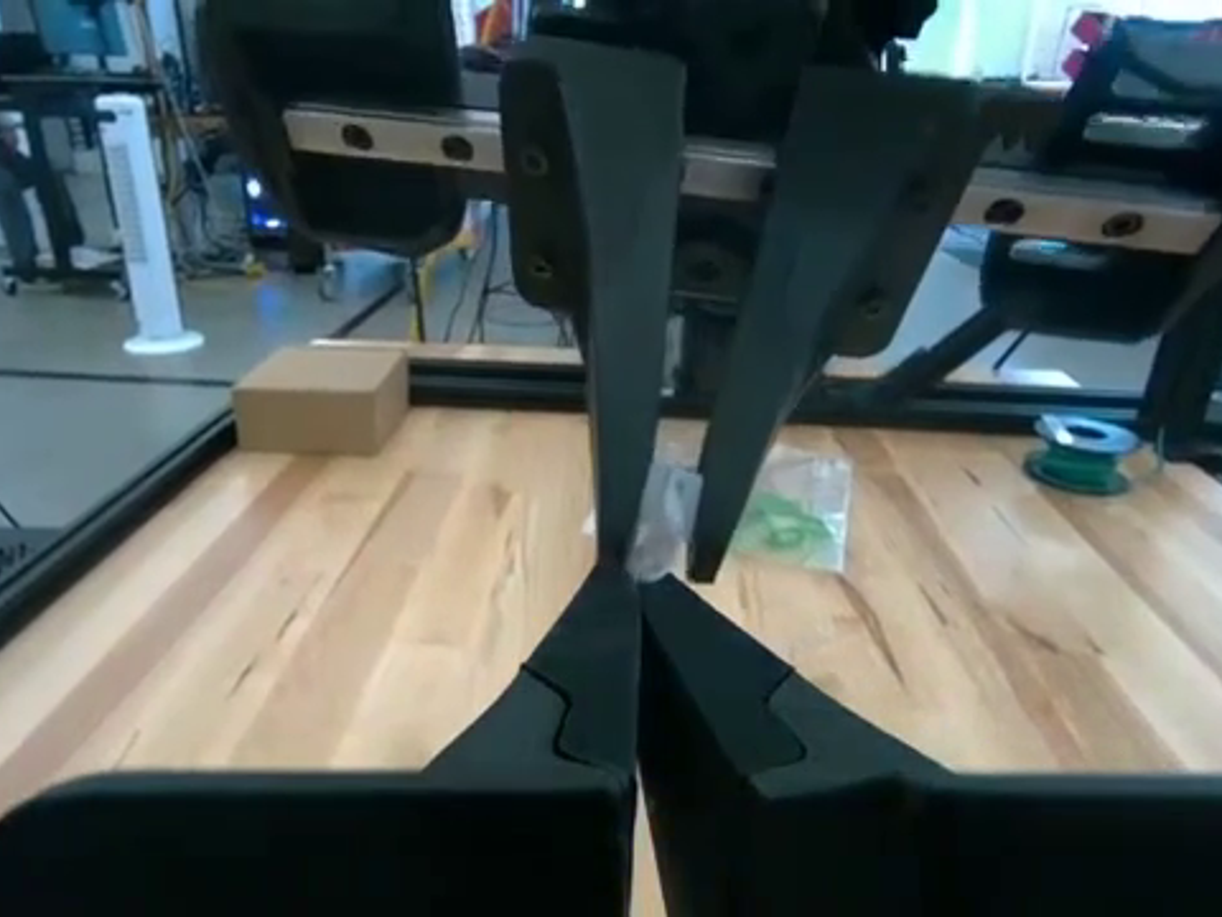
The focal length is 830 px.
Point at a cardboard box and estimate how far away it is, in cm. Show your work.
Pixel: (324, 398)
Edge pixels: (235, 401), (406, 401)
Size in the image = 406 - 235 = 171 px
Actual size ≈ 12.5 cm
Distance = focal length × actual size / size in the image = 830 × 12.5 / 171 = 60.7 cm
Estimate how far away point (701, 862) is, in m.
0.070
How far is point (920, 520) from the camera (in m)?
0.528
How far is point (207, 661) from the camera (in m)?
0.392
